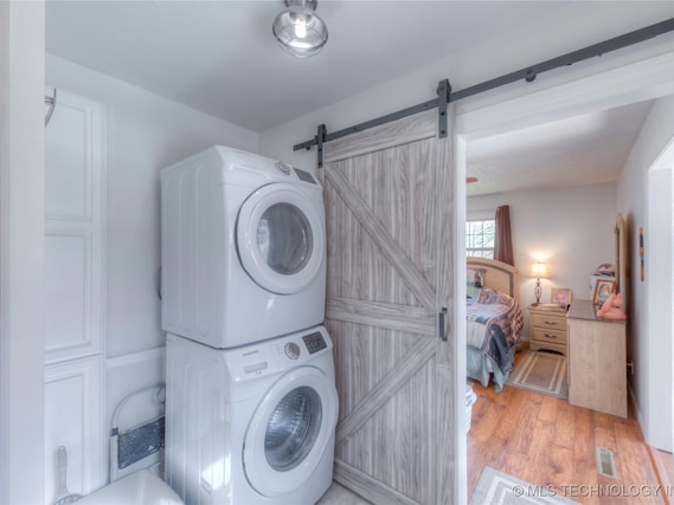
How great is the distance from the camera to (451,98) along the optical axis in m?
1.40

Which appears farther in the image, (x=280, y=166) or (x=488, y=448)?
(x=488, y=448)

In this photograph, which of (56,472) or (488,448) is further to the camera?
(488,448)

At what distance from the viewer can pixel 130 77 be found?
171 centimetres

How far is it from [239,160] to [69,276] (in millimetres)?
1025

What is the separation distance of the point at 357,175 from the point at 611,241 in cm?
416

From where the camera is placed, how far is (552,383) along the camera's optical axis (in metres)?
3.08

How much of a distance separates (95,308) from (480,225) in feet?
17.0

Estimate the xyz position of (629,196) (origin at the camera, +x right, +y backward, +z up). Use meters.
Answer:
(2.81, -2.82, 0.53)

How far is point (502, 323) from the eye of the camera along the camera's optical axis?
3.43 metres

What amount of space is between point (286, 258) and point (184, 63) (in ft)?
3.61

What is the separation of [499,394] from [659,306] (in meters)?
1.49

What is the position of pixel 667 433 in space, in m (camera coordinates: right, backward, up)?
(2.23, -1.97, -1.22)

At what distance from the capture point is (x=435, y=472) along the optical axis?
144cm

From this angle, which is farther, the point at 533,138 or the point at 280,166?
the point at 533,138

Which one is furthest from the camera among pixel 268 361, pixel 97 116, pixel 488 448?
pixel 488 448

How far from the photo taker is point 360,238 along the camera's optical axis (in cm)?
174

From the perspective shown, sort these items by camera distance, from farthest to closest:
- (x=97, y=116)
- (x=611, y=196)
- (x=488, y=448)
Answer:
(x=611, y=196), (x=488, y=448), (x=97, y=116)

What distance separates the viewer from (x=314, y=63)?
5.03 ft

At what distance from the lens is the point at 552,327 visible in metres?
3.95

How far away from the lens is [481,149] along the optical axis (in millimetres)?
2803

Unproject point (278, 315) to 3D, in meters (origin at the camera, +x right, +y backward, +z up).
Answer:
(-0.28, -1.50, -0.31)

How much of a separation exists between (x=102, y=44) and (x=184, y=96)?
475 millimetres
